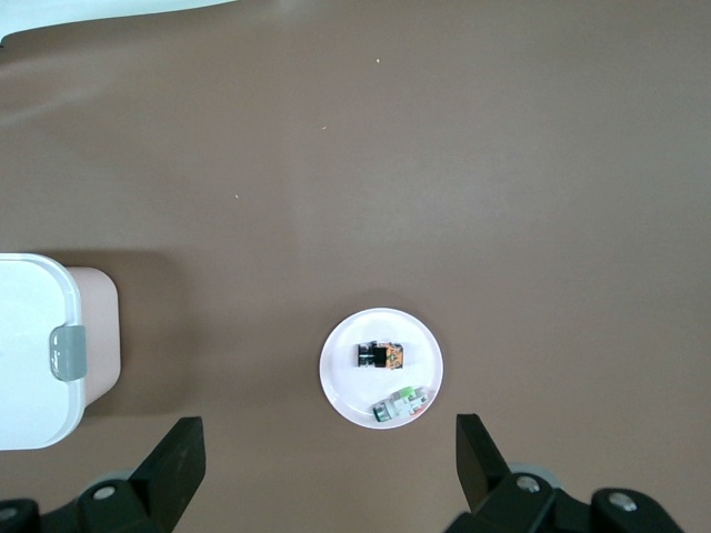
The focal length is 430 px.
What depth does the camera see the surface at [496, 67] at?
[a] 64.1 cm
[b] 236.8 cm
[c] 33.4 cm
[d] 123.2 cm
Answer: [a]
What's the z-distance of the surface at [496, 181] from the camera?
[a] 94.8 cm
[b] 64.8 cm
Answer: [b]
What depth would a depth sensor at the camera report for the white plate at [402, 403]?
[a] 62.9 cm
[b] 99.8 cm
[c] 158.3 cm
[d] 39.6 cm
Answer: [a]
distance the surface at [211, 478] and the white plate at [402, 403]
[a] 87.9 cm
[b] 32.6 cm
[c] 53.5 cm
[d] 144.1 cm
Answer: [b]
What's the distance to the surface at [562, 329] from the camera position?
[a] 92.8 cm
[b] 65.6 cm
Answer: [b]
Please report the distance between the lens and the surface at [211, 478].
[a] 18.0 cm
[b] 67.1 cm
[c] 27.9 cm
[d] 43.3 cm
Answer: [b]
